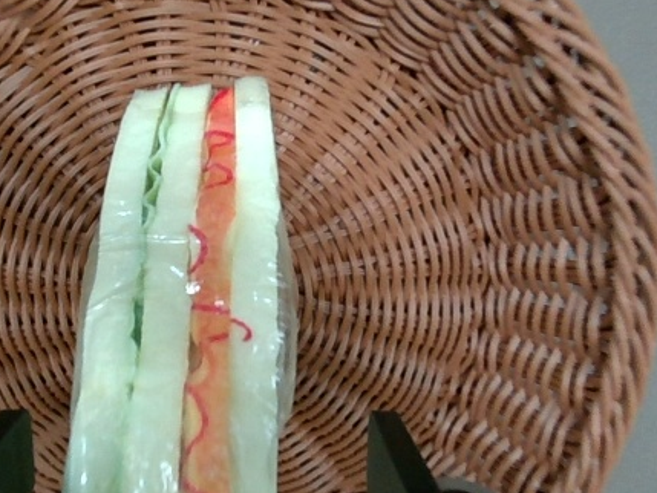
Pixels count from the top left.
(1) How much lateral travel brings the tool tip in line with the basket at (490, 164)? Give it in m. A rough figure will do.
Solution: 0.10m to the right.
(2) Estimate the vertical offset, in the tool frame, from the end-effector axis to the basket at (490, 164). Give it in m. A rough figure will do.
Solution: 0.07m up.
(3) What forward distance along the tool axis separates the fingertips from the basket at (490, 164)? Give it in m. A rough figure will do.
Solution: About 0.06m.
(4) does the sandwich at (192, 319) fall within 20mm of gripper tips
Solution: No.
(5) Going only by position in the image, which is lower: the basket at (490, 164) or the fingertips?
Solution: The fingertips.
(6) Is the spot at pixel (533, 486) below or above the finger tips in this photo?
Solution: Below.
